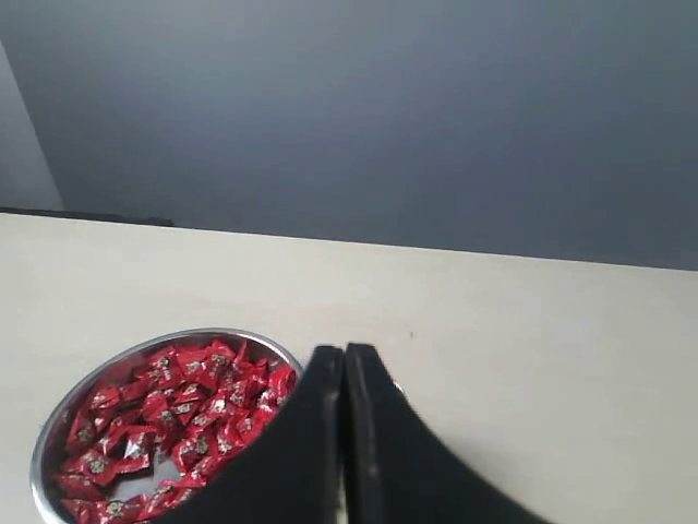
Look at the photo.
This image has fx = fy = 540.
(1) which of the surface at (426,390) and the surface at (644,190) does the camera see from farther away
Solution: As for the surface at (426,390) and the surface at (644,190), the farther away is the surface at (644,190).
(2) how far is the surface at (358,406) from the surface at (218,293) in real life
Solution: Measured in 3D, the distance from the surface at (218,293) to the surface at (358,406) is 61.2 cm.
(3) Can you estimate how far the surface at (158,272) is from the surface at (407,205)?
Solution: Straight-line distance, the surface at (407,205) to the surface at (158,272): 48.9 cm.
(4) how far away is the surface at (350,55) from the camera in this shot
Solution: Relative to the camera, the surface at (350,55) sits at a depth of 88.6 cm.
